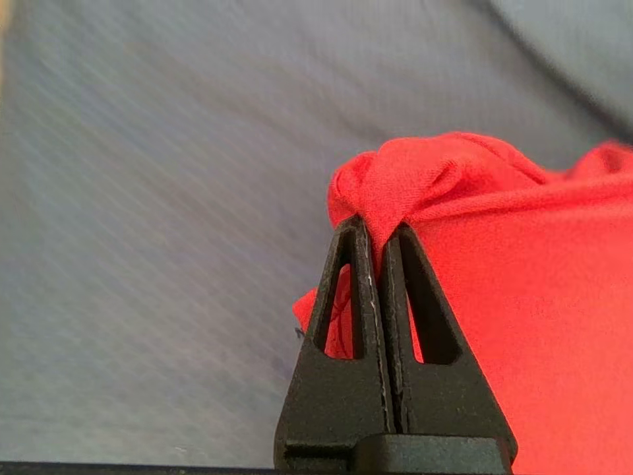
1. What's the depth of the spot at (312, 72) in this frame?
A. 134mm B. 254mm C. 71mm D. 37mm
B. 254mm
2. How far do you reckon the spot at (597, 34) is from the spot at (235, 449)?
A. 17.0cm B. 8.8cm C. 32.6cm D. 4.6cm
C. 32.6cm
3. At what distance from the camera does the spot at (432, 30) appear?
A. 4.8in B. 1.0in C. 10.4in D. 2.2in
C. 10.4in
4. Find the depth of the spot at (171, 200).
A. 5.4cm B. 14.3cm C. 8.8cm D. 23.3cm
D. 23.3cm
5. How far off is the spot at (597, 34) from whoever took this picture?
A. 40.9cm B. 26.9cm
B. 26.9cm
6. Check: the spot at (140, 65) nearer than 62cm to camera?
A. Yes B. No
A. Yes
